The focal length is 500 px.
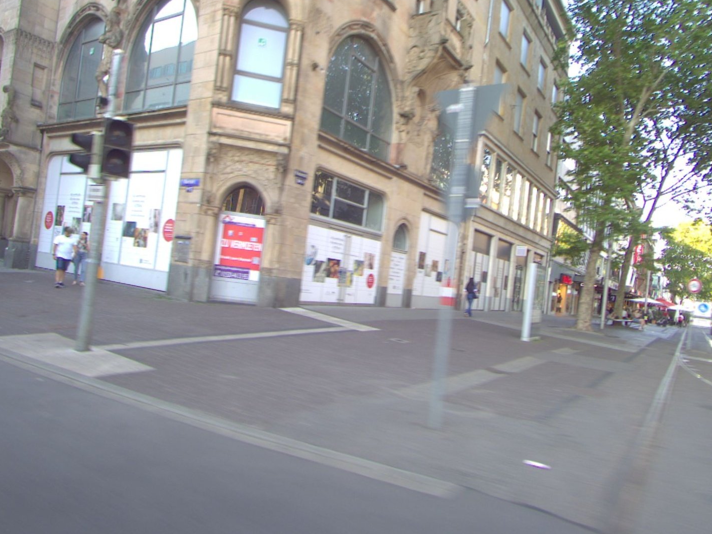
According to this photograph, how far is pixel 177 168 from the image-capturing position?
14.6 meters

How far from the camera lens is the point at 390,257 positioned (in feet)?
61.7

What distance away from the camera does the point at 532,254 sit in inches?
1352

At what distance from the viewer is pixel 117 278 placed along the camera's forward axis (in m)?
15.8

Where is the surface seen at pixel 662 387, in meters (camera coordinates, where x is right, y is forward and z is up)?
(6.40, 10.16, -2.42)

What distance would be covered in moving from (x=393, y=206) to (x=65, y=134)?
12.1 m

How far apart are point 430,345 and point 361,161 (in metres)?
7.34

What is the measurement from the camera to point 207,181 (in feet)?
43.5

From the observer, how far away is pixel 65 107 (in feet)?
61.8

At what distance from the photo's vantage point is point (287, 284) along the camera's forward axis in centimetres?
1387

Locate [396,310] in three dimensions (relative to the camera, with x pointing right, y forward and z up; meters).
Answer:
(1.62, 19.62, -1.65)

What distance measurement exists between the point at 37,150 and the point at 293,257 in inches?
475

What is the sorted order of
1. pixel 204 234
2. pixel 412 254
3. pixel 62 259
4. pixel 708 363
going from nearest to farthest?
pixel 204 234 → pixel 62 259 → pixel 708 363 → pixel 412 254

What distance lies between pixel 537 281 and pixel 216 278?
32.8 ft

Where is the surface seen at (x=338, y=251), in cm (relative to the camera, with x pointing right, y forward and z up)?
(-59, 1646, 47)

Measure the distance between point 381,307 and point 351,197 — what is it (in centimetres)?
465

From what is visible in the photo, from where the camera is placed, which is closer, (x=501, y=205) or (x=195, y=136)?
(x=195, y=136)

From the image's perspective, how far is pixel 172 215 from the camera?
14619mm

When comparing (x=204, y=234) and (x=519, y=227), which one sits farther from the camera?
(x=519, y=227)

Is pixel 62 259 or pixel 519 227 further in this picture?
pixel 519 227

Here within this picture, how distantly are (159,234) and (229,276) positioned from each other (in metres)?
2.71

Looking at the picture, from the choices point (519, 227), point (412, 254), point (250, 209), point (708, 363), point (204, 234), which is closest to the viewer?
point (204, 234)

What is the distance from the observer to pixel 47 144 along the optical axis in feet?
62.2
